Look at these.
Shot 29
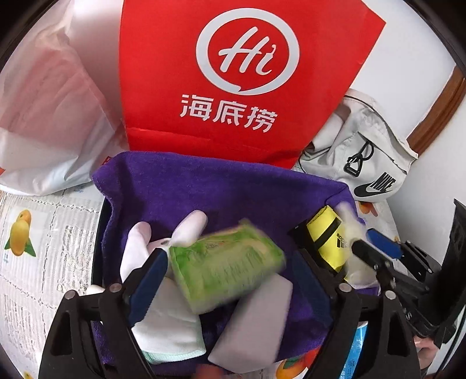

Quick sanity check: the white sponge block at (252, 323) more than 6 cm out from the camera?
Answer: Yes.
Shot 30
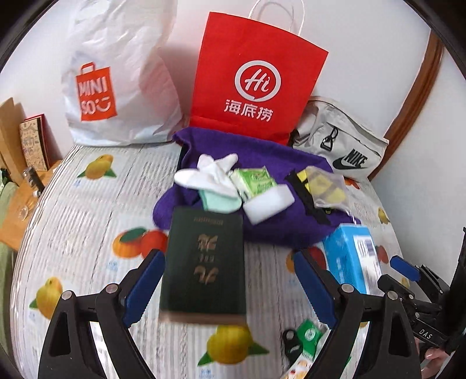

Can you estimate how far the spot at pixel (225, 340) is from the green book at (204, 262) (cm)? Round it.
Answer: 11
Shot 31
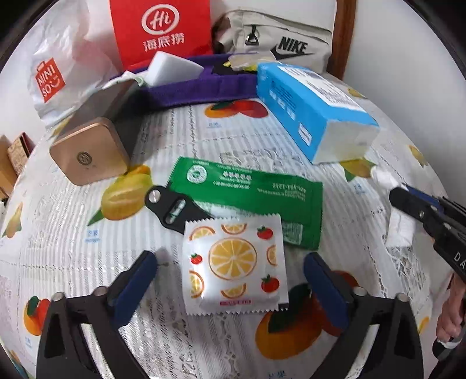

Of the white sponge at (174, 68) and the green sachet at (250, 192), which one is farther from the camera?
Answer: white sponge
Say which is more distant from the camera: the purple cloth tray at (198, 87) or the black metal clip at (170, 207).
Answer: purple cloth tray
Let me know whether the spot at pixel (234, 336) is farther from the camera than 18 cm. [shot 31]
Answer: No.
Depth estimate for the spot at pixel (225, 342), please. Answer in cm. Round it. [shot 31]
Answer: 8
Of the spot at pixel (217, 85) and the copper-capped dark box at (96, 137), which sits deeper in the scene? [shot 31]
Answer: spot at pixel (217, 85)
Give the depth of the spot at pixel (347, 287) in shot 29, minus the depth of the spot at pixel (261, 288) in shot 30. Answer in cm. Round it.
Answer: -15
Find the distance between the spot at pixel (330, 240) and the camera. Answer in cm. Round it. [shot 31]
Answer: 12
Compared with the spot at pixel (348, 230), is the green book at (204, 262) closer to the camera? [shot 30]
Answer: Yes.
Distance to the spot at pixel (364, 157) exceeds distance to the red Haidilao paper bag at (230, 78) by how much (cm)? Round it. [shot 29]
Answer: 9
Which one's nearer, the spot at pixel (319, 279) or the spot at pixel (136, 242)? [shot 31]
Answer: spot at pixel (319, 279)
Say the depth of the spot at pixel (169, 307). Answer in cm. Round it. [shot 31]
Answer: 9
